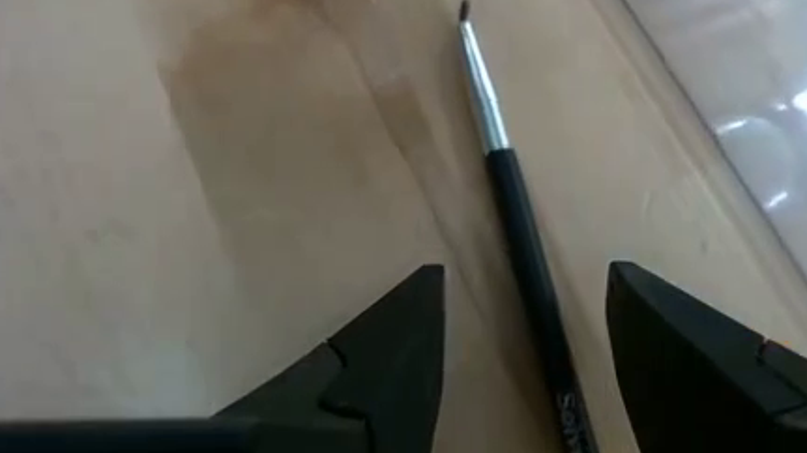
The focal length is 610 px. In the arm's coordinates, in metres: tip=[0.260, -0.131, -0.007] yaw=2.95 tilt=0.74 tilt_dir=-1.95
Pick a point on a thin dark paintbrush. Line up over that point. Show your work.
Thin dark paintbrush: pixel (513, 218)
Where the gripper would land: (527, 310)
Error right in the picture ≈ -0.003 m
Error up in the picture ≈ 0.019 m
Picture right, in the arm's axes = (cos(yaw), sin(yaw)) = (cos(2.95), sin(2.95)) = (-0.982, 0.190)
Picture up, in the arm's axes = (-sin(yaw), cos(yaw)) = (-0.190, -0.982)
Move = error right × picture right + error up × picture up = -0.003 × (-0.982, 0.190) + 0.019 × (-0.190, -0.982) = (-0.001, -0.019) m
Goal = tip + move = (0.260, -0.131) + (-0.001, -0.019) = (0.259, -0.150) m
Distance to move = √((-0.001)² + (-0.019)²) = 0.019 m
Lined up before moving (within 0.02 m)? 0.019 < 0.02, so yes
